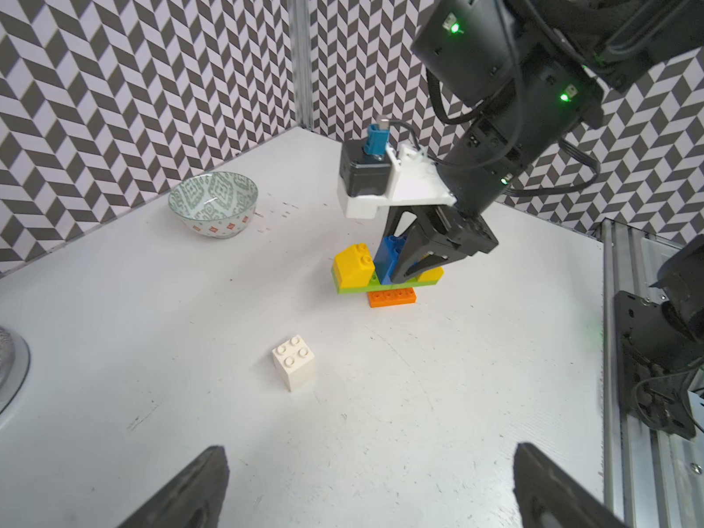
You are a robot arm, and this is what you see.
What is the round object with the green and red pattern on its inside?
It is a small patterned bowl.

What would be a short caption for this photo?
Robot arm assembling toy bricks

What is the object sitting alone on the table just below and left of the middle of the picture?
A white toy brick

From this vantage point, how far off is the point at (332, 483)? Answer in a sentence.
The camera is separated from the point at (332, 483) by 246 mm.

